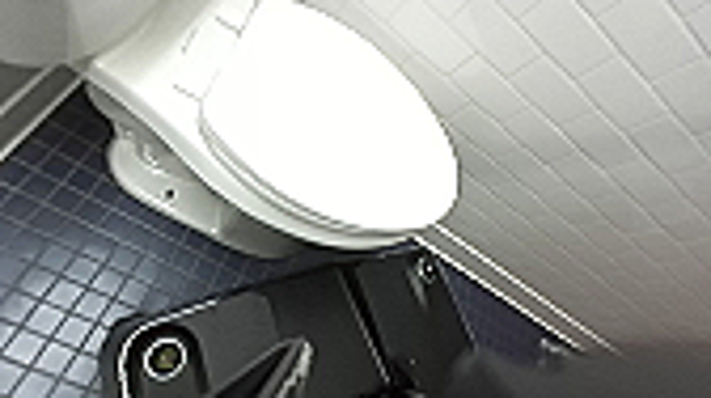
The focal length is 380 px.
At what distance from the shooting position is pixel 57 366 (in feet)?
2.283

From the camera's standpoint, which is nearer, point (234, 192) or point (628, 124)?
point (234, 192)

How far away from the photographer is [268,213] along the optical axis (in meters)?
0.498

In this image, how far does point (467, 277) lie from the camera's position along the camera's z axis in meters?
1.345

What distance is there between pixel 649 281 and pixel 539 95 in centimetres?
72.9

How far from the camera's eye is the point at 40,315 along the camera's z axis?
710 millimetres

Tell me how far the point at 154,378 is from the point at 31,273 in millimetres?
399

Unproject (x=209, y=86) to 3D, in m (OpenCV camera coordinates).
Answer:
(-0.194, -0.169, 0.521)

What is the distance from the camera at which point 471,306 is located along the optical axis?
1.312m

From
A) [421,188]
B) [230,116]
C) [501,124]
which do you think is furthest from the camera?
[501,124]

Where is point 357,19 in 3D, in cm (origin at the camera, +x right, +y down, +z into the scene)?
(1.3, -34.3, 68.0)

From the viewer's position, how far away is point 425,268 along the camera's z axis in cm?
86.1

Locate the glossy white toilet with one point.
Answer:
[154,158]

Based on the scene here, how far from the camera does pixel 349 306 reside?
778mm

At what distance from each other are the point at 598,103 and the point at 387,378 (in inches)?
25.30

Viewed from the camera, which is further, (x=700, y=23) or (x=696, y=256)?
(x=696, y=256)

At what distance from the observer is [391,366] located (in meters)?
0.743

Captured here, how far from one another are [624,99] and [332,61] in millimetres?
499
